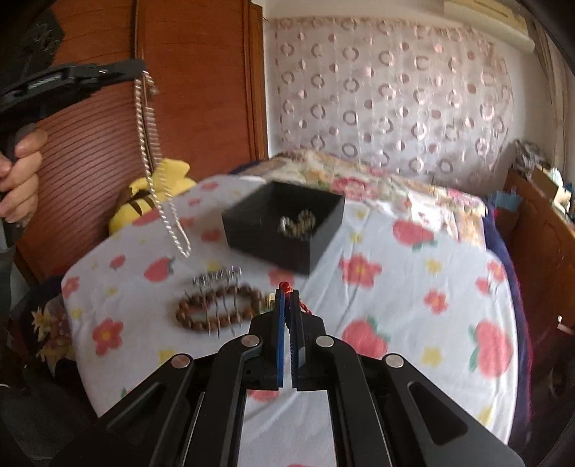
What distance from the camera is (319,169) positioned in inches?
49.48

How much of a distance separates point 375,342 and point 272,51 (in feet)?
8.275

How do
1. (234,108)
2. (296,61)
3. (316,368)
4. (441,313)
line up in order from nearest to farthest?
(316,368) → (441,313) → (234,108) → (296,61)

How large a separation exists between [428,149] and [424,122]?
24.3 centimetres

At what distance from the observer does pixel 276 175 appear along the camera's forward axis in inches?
45.16

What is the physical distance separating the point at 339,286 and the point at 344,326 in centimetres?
5.4

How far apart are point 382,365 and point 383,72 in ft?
6.988

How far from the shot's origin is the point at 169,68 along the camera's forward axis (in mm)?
671

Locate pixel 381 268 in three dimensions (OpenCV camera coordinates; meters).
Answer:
(0.123, 0.045, 0.272)

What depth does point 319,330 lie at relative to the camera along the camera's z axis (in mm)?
89

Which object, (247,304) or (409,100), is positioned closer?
(247,304)

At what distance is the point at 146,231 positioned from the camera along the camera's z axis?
1.180 feet

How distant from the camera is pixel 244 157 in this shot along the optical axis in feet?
4.433

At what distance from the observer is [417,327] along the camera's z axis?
19.5cm

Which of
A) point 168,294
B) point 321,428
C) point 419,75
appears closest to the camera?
point 321,428

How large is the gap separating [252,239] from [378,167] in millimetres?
2006

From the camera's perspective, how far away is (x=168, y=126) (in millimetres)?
811

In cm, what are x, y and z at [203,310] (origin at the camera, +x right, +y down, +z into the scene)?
(-9.4, 8.6, 22.6)

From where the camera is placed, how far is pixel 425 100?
136.4 cm

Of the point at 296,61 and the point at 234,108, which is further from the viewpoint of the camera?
the point at 296,61

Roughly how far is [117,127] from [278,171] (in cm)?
85.2

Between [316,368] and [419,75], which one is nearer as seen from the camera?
[316,368]

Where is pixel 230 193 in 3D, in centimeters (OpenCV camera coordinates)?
(-12.3, -8.7, 46.6)
